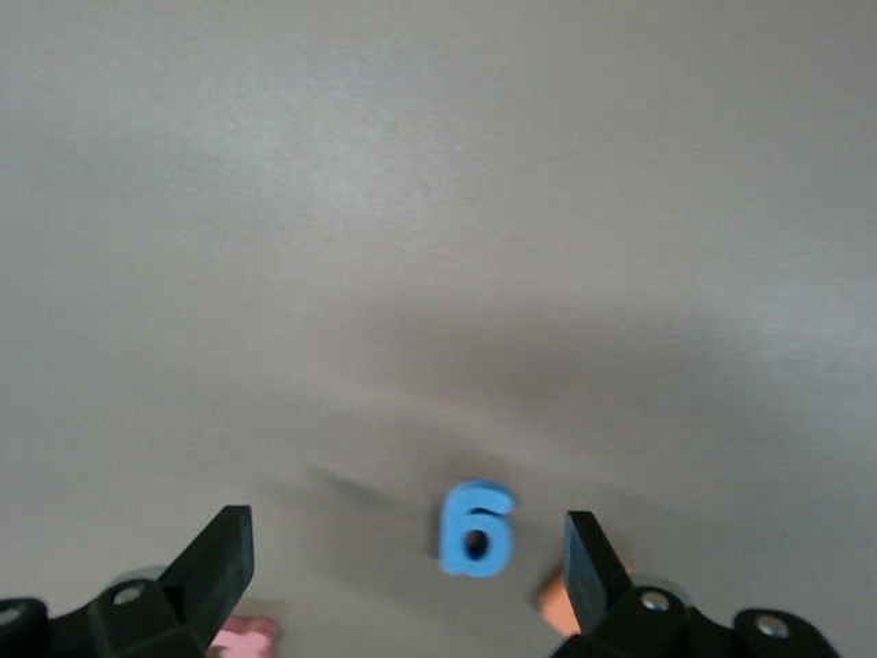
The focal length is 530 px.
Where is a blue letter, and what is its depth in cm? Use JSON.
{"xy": [476, 533], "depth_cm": 19.0}
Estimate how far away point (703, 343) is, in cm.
17.7
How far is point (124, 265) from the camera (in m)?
0.19
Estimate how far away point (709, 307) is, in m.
0.17
